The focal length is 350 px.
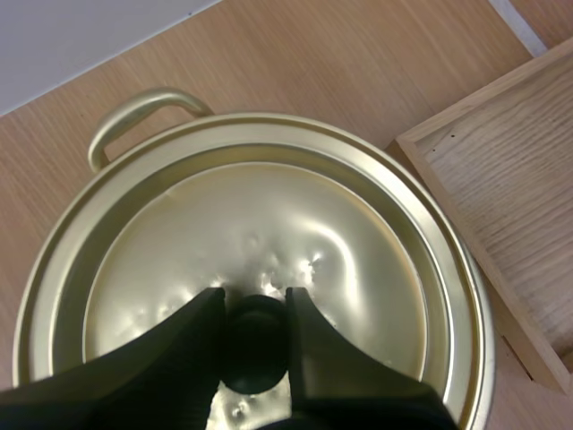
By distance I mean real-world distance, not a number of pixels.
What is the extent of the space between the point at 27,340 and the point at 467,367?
0.538 ft

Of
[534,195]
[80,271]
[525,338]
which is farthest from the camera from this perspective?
[534,195]

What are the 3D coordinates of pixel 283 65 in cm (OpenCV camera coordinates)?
(-0.6, -9.8, 22.9)

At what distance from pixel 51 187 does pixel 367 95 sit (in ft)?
0.684

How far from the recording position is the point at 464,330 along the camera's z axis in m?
0.135

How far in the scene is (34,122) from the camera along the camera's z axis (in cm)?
22.1

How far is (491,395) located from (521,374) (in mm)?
94

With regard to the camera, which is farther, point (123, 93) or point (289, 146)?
point (123, 93)

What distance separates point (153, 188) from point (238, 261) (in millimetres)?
44

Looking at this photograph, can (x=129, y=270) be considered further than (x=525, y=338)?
No

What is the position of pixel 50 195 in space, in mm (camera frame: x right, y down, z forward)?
(-150, -11, 214)

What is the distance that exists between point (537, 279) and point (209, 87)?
0.761 feet

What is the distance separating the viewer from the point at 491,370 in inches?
5.17

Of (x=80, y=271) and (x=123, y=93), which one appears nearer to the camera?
(x=80, y=271)

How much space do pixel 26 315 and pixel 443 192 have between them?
0.200 m

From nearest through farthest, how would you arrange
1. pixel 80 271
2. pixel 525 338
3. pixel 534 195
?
pixel 80 271, pixel 525 338, pixel 534 195

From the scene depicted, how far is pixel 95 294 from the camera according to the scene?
0.446 feet

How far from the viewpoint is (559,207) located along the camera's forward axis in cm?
20.7

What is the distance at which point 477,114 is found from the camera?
0.215m

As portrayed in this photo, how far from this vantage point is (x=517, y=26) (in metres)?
0.235

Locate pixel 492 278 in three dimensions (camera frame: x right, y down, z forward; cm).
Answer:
(10.7, 3.4, 18.5)

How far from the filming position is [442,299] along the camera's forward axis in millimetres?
137

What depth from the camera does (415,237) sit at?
0.458ft
